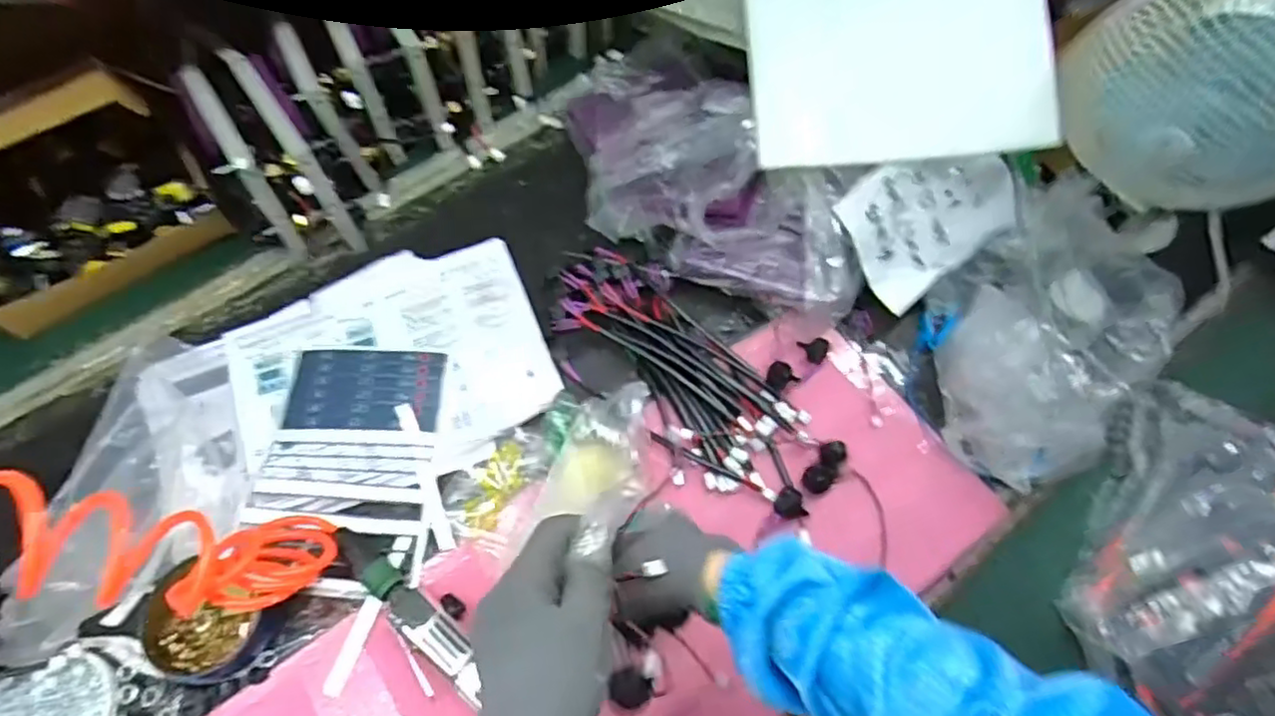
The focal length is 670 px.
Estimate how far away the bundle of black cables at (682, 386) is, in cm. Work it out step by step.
Edge pixels: (559, 295), (771, 497)
Physical span ≈ 28.5 cm
Apparent span = √((771 - 559)² + (497 - 295)²) = 293 px
Depth = focal length × physical span / apparent span = 670 × 28.5 / 293 = 65.2 cm
